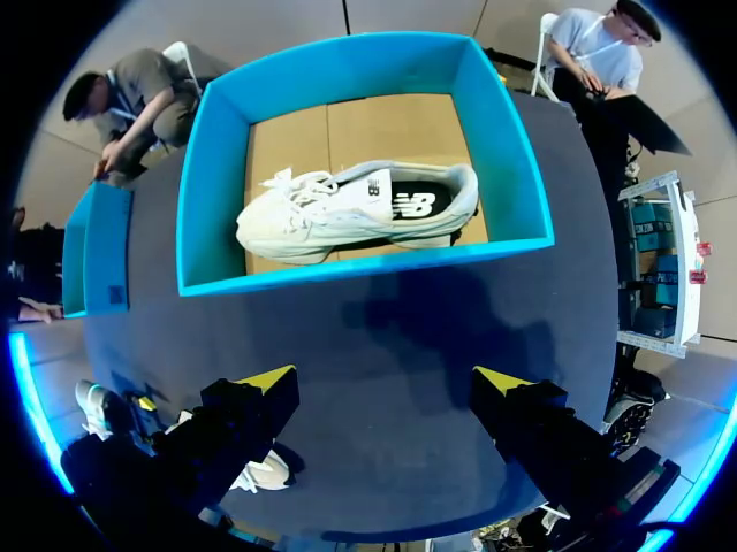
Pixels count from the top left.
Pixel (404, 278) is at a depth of 32.2 centimetres.
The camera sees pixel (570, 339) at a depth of 32.2 centimetres.
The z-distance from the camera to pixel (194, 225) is 20.4 centimetres.
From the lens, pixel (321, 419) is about 32.4 centimetres away.
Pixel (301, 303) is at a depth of 32.2 centimetres.
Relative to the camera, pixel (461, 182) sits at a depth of 21.7 centimetres.
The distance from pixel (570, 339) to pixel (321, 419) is 43.4 centimetres.
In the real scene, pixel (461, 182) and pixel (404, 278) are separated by 14.9 centimetres, point to point.
